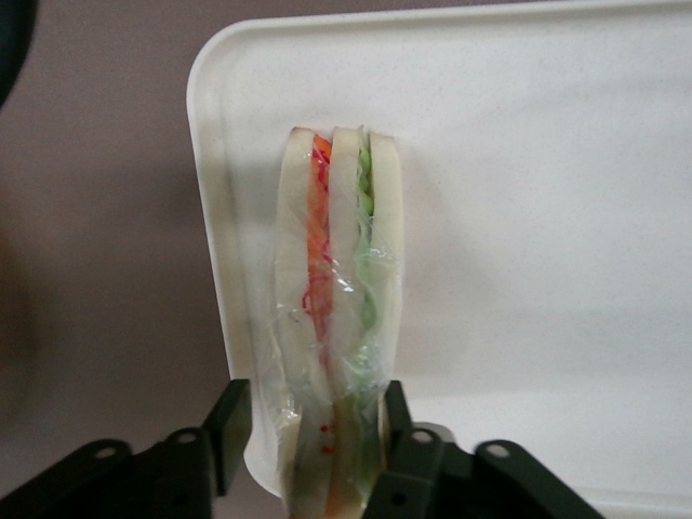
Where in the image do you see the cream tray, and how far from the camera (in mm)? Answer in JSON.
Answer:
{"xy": [542, 216], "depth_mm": 193}

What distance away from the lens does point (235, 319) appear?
0.747 ft

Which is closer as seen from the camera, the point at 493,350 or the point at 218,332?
the point at 493,350

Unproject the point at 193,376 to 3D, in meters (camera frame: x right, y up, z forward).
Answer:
(-0.095, -0.068, 0.255)

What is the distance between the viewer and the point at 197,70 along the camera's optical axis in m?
0.179

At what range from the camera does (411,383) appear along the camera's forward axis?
9.23 inches

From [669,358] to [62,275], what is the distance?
332 millimetres

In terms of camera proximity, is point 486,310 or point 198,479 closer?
point 198,479

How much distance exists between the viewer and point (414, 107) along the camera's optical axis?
0.599 ft

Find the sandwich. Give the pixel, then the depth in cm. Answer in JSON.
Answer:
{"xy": [341, 271], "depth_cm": 13.9}

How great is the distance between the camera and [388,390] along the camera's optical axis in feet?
0.473

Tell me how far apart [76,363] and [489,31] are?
29.4cm

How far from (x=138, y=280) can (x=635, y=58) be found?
0.259 metres

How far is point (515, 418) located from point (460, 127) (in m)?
0.162

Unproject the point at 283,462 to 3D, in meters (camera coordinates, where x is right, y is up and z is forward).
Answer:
(-0.022, -0.067, 0.143)

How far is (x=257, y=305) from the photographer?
228 mm

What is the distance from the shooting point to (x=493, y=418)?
0.774 feet

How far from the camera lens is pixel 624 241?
19.2 cm

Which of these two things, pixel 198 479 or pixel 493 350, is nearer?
pixel 198 479
